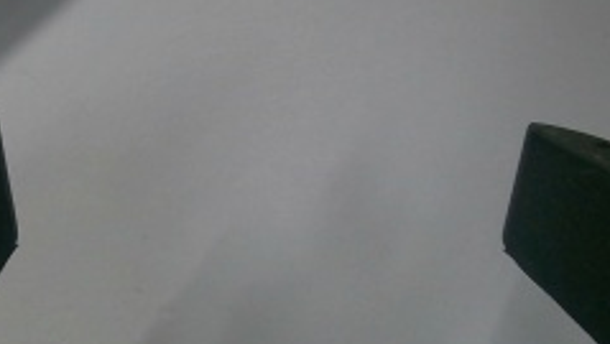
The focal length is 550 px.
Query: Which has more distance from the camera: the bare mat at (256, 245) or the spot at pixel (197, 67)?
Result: the spot at pixel (197, 67)
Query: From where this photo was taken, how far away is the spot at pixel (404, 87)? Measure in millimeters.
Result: 181 millimeters
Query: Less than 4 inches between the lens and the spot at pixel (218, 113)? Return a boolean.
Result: false
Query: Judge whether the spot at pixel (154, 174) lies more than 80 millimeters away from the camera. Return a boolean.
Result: true
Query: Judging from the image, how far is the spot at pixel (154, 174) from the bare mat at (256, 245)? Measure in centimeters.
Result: 3.8 centimeters
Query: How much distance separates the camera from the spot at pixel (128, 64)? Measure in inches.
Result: 7.2 inches
